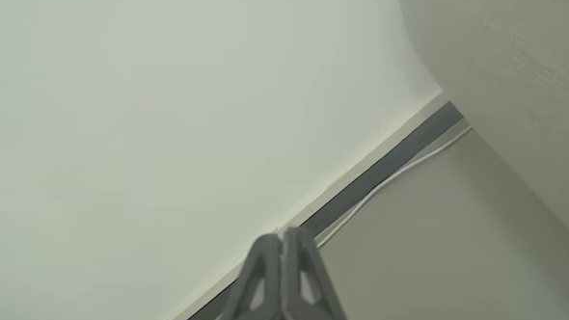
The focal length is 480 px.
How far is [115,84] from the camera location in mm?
703

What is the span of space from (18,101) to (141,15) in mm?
225

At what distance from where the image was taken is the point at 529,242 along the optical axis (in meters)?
0.59

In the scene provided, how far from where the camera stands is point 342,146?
0.83 m

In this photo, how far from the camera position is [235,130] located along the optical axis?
2.557 ft

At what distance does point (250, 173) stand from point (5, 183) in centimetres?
39.8

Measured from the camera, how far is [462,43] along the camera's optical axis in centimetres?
38.3

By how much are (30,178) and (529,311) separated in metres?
0.75

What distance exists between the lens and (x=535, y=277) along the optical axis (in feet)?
1.84

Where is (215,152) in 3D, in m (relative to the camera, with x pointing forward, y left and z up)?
(0.795, 0.120, 0.013)

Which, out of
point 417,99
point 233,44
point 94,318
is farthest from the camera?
point 94,318

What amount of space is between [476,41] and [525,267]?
34.4 cm

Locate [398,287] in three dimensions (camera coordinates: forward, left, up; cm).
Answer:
(70.1, -16.6, -19.0)

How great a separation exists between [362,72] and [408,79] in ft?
0.27

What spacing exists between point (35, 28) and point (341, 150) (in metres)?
0.50

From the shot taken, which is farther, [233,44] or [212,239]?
[212,239]

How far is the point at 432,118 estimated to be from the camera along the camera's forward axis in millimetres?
824

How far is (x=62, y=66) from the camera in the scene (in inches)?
26.64

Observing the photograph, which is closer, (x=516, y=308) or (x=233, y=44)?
(x=516, y=308)

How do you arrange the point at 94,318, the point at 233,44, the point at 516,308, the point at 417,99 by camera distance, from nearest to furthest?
1. the point at 516,308
2. the point at 233,44
3. the point at 417,99
4. the point at 94,318

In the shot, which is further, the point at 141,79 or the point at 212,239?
the point at 212,239

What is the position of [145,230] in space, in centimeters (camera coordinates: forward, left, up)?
(85.6, 26.0, -12.8)

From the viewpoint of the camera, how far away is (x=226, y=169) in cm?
81.6
